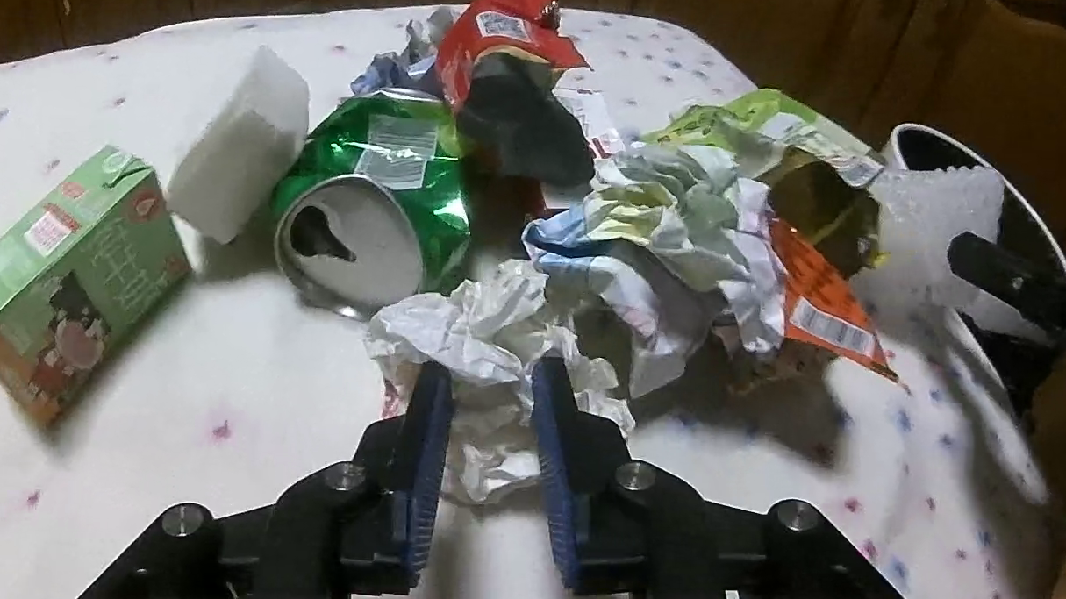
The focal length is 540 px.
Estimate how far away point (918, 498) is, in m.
0.139
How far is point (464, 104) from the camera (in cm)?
16.0
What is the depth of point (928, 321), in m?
0.200
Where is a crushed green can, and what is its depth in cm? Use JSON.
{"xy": [368, 210], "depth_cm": 15.8}
